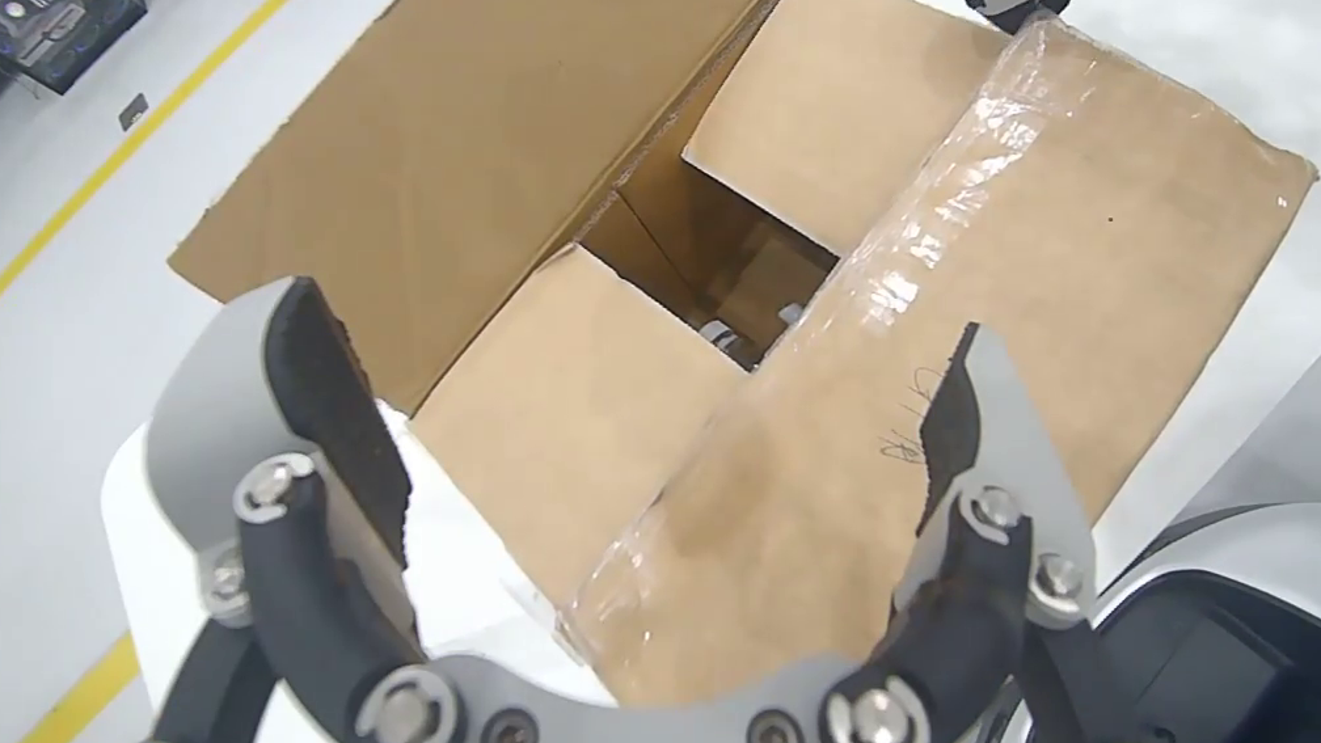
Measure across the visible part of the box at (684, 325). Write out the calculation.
Actual size ≈ 30.6 cm
Edges: (500, 534), (955, 19)
Size in pixels = sqrt((955 - 500)^2 + (534 - 19)^2) = 687 px
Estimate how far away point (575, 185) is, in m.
0.311
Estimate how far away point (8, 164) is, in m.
2.142
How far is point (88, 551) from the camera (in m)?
1.371
